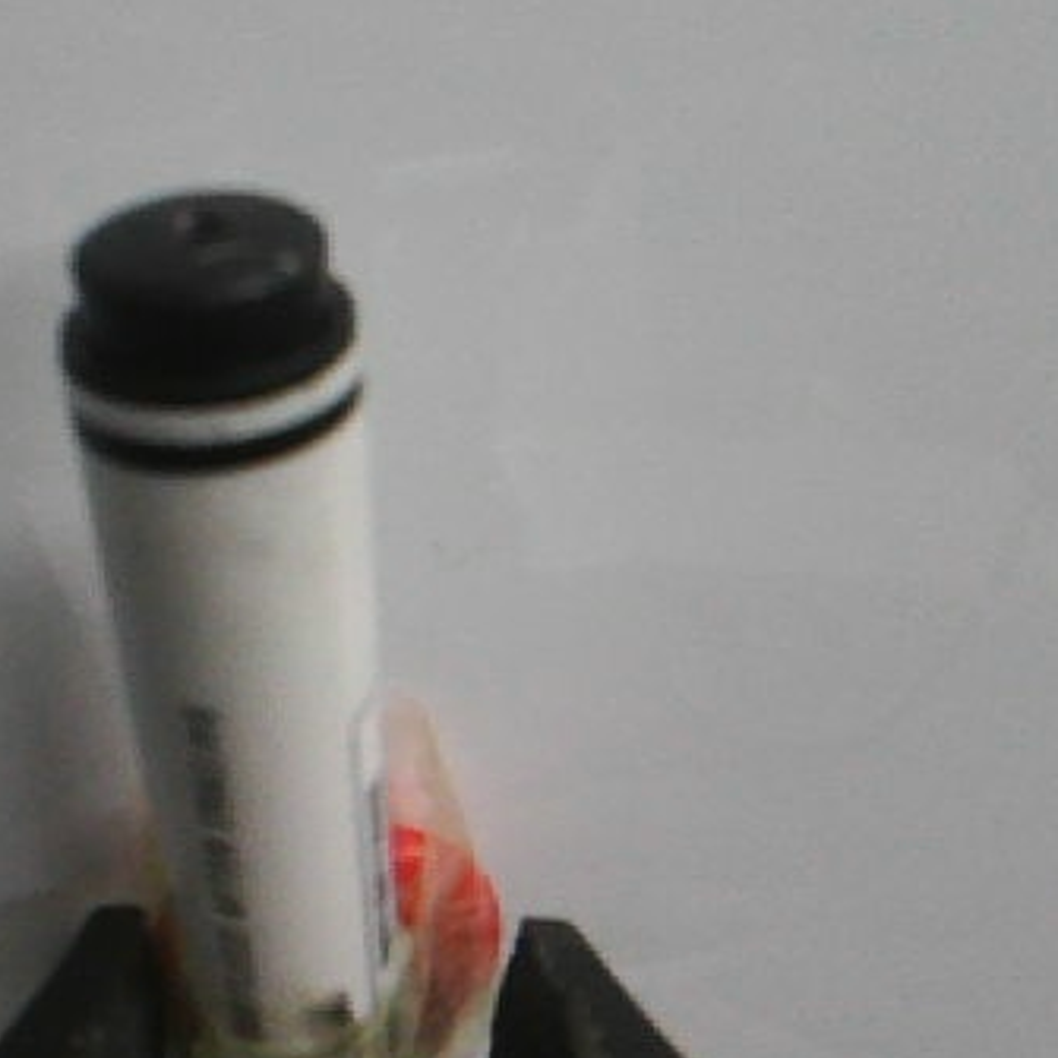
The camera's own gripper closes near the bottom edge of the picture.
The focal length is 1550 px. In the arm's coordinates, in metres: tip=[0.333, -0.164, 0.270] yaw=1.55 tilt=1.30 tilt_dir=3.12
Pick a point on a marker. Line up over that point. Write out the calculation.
Marker: at (247, 715)
Going straight down, the gripper lands at: (334, 1027)
Offset right in the image: about -0.007 m
Offset up in the image: about -0.008 m (measured parallel to the ground, though from here the point appears above the landing spot)
Image right, in the arm's axes = (cos(yaw), sin(yaw)) = (cos(1.55), sin(1.55)) = (0.021, 1.000)
Image up, in the arm's axes = (-sin(yaw), cos(yaw)) = (-1.000, 0.021)
Move = offset right * image right + offset up * image up = -0.007 * (0.021, 1.000) + (-0.008) * (-1.000, 0.021) = (0.008, -0.007) m
Target = tip + move = (0.333, -0.164) + (0.008, -0.007) = (0.341, -0.171) m
Length of the move = sqrt(0.008^2 + (-0.007)^2) = 0.011 m
Lined up before the move (within 0.02 m)? 0.011 < 0.02, so yes
